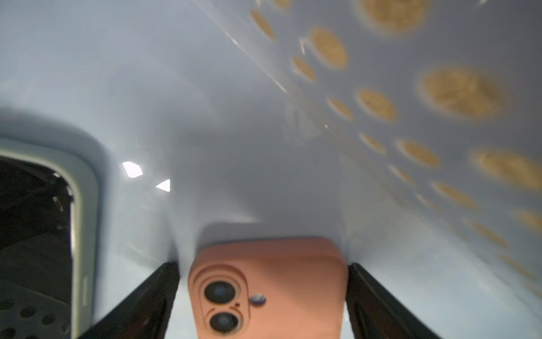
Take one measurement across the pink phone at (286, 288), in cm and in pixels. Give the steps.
Actual size ≈ 7.0 cm
Edge pixels: (188, 288), (346, 288)
Size in pixels = 346 − 188 = 158 px
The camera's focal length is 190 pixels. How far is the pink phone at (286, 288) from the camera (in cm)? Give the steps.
Depth = focal length × actual size ÷ size in pixels = 190 × 7.0 ÷ 158 = 8.4 cm
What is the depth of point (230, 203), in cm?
8.3
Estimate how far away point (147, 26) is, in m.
0.06
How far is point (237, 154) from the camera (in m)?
0.08
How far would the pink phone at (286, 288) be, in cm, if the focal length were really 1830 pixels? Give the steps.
Depth = focal length × actual size ÷ size in pixels = 1830 × 7.0 ÷ 158 = 81.1 cm
